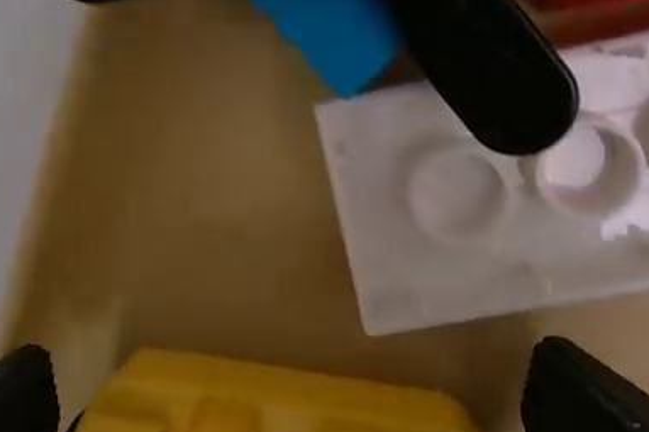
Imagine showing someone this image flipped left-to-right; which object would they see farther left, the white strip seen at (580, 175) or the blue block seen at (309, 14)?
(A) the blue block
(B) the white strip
(B) the white strip

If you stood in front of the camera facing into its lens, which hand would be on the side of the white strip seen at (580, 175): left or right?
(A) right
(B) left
(B) left

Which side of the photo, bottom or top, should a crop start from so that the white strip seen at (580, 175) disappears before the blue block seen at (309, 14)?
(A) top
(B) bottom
(B) bottom

